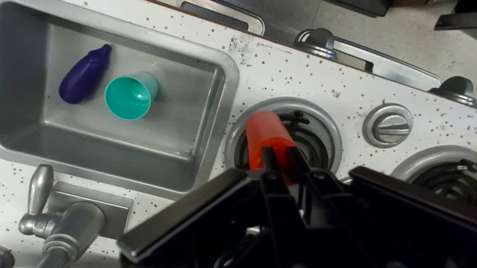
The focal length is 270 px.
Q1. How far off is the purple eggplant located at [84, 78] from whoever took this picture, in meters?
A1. About 0.34 m from the camera.

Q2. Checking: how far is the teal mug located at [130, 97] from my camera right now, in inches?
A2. 13 in.

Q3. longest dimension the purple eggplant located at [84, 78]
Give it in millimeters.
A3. Estimated 88 mm.

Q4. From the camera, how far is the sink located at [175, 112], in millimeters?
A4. Estimated at 366 mm.

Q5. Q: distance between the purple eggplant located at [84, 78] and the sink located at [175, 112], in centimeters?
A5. 12 cm or so.

